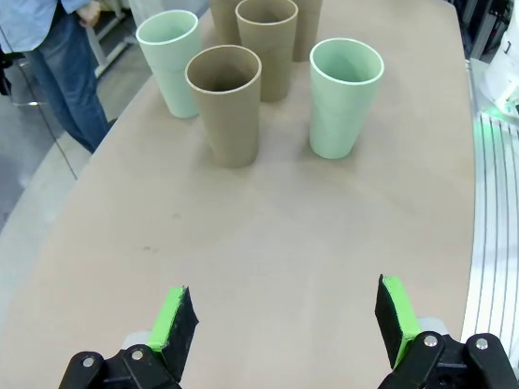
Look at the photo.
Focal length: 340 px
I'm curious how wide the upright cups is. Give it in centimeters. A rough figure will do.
Something like 8 cm.

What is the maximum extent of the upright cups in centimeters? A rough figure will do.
I make the upright cups about 18 cm.

